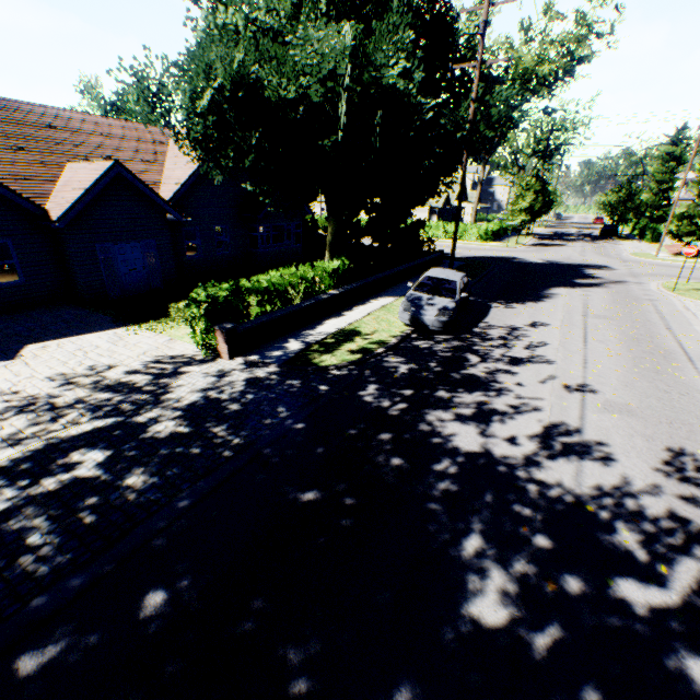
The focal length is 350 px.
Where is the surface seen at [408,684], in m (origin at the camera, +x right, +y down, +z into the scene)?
(0.56, 3.19, 3.34)

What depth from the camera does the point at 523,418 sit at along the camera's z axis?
748 centimetres

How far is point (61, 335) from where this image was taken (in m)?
11.2

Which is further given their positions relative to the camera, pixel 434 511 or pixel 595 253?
pixel 595 253

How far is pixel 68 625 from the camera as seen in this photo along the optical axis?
12.2 feet

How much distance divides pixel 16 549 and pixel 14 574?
0.39m

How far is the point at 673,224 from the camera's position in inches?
1191

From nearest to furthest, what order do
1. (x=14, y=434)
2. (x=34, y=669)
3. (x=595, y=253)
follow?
1. (x=34, y=669)
2. (x=14, y=434)
3. (x=595, y=253)

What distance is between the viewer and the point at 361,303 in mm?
14961

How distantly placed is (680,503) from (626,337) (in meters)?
8.49

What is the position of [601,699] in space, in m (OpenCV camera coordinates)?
(2.35, 3.27, 3.28)

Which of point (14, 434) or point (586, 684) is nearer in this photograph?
point (586, 684)

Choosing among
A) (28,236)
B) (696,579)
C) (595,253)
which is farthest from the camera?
(595,253)

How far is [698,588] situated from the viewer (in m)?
4.25

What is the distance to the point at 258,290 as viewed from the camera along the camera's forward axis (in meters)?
10.9

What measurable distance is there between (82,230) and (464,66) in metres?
16.3

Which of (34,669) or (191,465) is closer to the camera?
(34,669)

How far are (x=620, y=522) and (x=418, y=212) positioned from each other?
4920 cm

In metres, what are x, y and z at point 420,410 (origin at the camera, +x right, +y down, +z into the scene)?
(1.54, 1.33, 7.65)

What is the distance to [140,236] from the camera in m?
15.5

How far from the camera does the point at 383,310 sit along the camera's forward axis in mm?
14141

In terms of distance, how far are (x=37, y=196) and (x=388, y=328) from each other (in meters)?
14.3

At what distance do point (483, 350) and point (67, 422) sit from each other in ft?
34.9
